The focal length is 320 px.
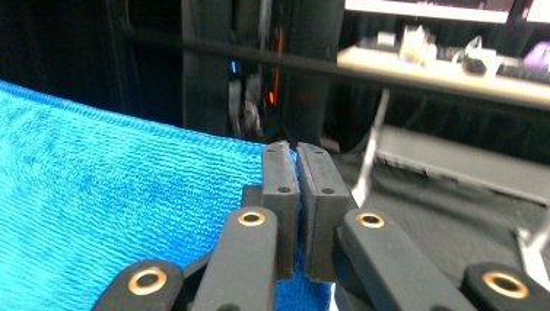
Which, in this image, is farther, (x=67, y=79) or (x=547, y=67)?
(x=67, y=79)

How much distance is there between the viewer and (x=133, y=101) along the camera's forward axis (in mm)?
1411

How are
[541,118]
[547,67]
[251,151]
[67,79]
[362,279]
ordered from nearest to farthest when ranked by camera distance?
[362,279] → [251,151] → [541,118] → [547,67] → [67,79]

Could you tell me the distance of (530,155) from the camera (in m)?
1.581

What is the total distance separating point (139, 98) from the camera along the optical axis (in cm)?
143.6

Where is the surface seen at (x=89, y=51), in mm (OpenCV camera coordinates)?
(-749, -418, 1257)

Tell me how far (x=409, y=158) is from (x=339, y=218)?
1545mm

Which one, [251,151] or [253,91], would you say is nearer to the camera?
[251,151]

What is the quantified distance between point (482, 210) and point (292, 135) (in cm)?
106.0

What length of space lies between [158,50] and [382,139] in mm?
1071

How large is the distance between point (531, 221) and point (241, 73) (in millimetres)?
1655

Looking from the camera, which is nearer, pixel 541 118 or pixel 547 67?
pixel 541 118

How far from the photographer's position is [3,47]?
3.376 ft

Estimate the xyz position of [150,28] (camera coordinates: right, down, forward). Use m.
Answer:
(-0.517, -0.529, 1.309)

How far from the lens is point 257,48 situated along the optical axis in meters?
1.932

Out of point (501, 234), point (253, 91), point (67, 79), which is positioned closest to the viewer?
point (67, 79)

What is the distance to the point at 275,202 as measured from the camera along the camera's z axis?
0.080 metres

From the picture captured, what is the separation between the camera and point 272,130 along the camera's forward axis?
6.680ft

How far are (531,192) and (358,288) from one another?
1.628 m

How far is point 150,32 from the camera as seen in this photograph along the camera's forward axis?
125.8 centimetres

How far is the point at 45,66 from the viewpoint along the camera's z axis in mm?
1148

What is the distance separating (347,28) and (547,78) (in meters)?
1.026

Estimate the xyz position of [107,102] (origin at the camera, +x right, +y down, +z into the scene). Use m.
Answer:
(-0.745, -0.233, 1.385)
